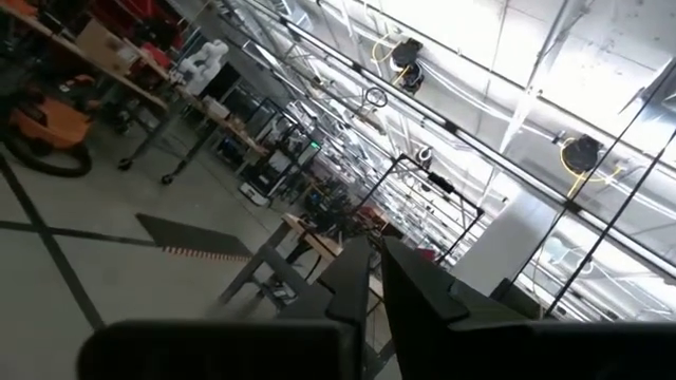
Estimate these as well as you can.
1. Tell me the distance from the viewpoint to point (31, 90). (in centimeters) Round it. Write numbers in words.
two hundred twenty-six centimetres
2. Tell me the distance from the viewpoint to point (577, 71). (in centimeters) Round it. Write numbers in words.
two hundred thirty-four centimetres
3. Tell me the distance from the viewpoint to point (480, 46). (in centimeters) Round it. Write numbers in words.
two hundred eighty-three centimetres
